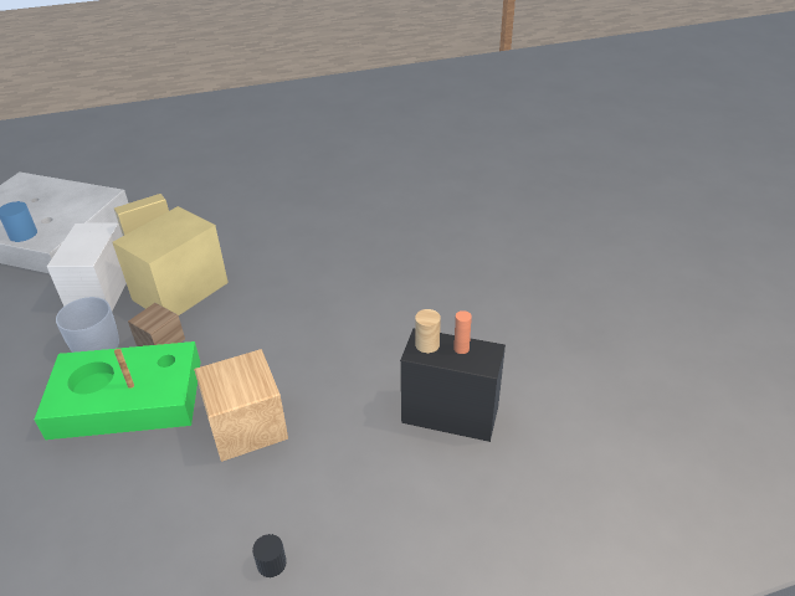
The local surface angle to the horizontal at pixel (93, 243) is 0°.
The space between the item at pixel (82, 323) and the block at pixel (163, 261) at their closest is 3.7 centimetres.
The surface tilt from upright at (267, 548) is 90°.
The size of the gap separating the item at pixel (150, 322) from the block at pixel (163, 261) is 0.6 centimetres.
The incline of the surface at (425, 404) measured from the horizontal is 90°.
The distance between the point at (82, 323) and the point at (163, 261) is 9.9 centimetres.
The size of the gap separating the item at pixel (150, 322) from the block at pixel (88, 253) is 5.8 centimetres.
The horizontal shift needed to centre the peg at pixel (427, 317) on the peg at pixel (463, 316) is 2.6 centimetres.
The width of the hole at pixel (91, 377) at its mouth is 3.7 centimetres.
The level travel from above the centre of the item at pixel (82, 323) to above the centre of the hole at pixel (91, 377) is 7.0 centimetres.
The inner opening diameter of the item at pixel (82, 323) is 4.4 centimetres.
